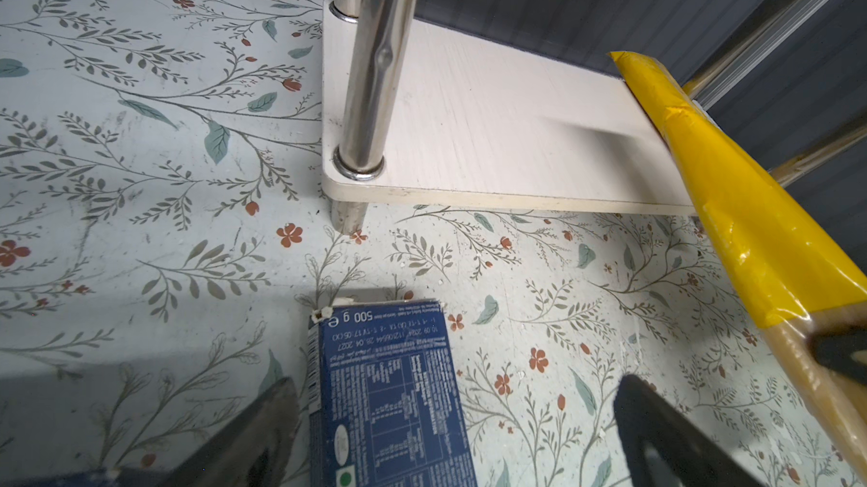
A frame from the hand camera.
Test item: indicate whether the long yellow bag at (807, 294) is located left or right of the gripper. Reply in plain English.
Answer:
The long yellow bag lies to the gripper's right.
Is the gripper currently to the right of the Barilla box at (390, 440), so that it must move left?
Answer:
yes
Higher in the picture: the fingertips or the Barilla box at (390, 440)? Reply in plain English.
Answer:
The fingertips are higher in the picture.
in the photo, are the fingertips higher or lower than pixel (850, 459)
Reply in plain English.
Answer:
The fingertips are higher in the photo.
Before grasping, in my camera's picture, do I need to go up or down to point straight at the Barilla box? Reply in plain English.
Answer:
In the camera picture, the vertical way to aim at the Barilla box is down.
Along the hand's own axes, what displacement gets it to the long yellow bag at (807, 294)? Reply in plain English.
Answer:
The fingertips will meet the long yellow bag at (807, 294) after a gripper-frame move of 20.7 cm right, 4.0 cm down and 8.6 cm forward.
